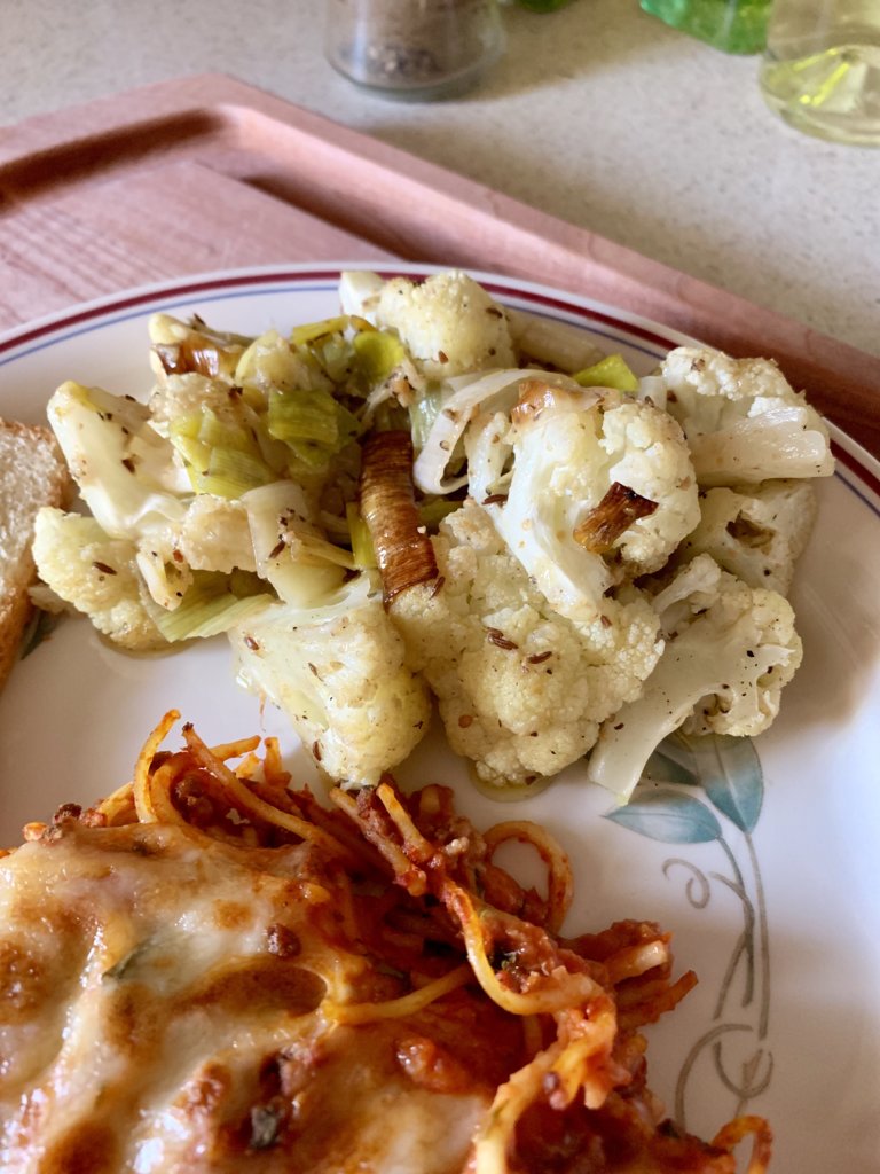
Question: How wide should I open the fingers to get around the charred leek piece seen at <394, 515>?
Answer: 1.3 cm

Question: Give your best guess for how wide the roasted cauliflower floret seen at <518, 657> is.
Answer: 5.5 cm

Question: please estimate depth for the roasted cauliflower floret seen at <518, 657>
Answer: 34.5 cm

Question: Between the roasted cauliflower floret seen at <518, 657> and the charred leek piece seen at <394, 515>, how far is it?
Answer: 4.5 cm

